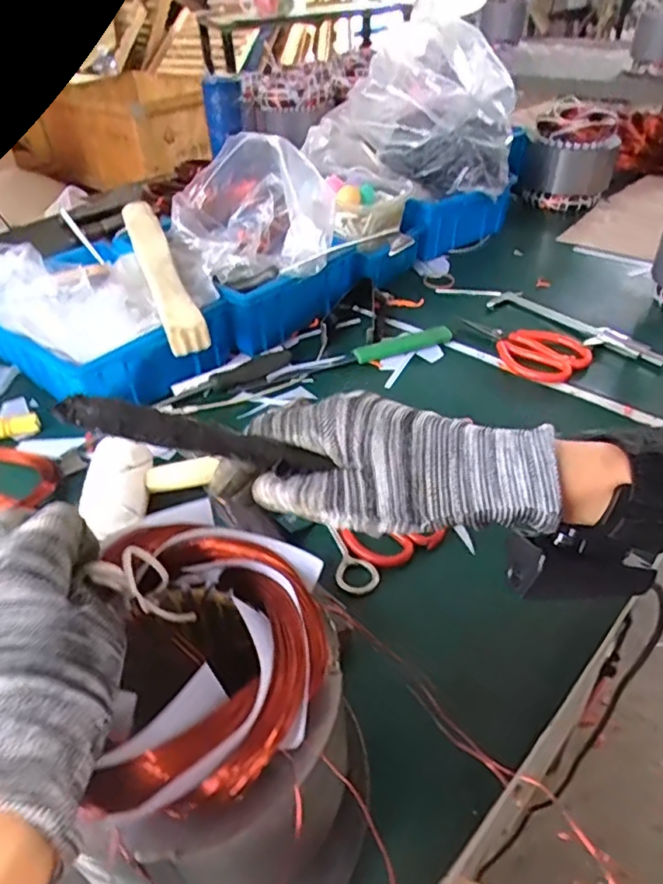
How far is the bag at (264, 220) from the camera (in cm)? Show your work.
Opposite edges: (170, 210), (336, 210)
Physical size: about 20.9 cm
Size in pixels = 336 - 170 = 166 px
Focal length: about 610 px
Depth = focal length * physical size / size in pixels = 610 * 20.9 / 166 = 76.8 cm
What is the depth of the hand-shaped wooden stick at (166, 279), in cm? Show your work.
Opposite edges: (136, 201), (194, 353)
Physical size: about 18.8 cm
Size in pixels = sqrt((194 - 136)^2 + (353 - 201)^2) = 163 px
Depth = focal length * physical size / size in pixels = 610 * 18.8 / 163 = 70.4 cm
